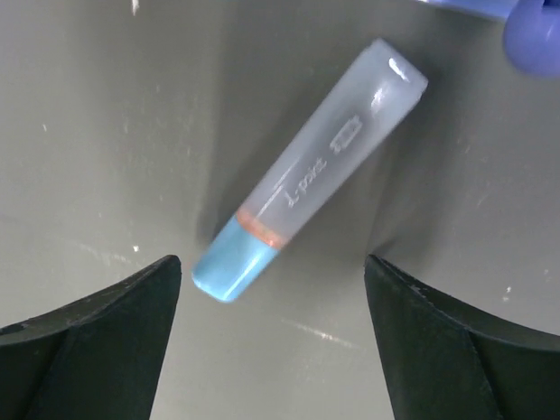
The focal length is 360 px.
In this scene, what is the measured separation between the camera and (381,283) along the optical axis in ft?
0.417

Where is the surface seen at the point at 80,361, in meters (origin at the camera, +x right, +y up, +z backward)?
(-0.042, -0.032, -0.073)

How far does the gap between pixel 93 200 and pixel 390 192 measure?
0.134m

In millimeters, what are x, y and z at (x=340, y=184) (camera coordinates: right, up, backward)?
(21, 9, -127)

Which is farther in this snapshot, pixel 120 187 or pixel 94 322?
pixel 120 187

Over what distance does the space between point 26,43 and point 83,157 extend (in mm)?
47

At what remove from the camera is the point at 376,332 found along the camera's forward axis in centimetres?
13.4

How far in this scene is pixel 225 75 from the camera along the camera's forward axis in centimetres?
12.8

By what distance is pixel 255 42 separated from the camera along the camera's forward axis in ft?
0.396

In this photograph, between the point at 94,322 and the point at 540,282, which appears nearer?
the point at 94,322

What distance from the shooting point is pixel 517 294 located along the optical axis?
14.5cm

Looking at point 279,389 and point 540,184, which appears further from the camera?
point 279,389

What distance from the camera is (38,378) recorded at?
6.0cm

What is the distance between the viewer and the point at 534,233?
5.19 inches

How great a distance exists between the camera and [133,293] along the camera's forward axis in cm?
10.0

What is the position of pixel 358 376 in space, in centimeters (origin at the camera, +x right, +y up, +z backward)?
(4.1, -8.8, -18.5)

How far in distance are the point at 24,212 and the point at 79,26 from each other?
101 millimetres

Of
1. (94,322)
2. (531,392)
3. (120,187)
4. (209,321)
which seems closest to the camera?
(531,392)

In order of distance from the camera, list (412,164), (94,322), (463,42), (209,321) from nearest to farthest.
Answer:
1. (94,322)
2. (463,42)
3. (412,164)
4. (209,321)

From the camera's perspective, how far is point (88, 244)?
17.9 cm

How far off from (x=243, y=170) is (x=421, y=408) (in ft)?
0.329

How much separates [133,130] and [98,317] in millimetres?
87

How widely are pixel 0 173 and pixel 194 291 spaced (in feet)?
0.358
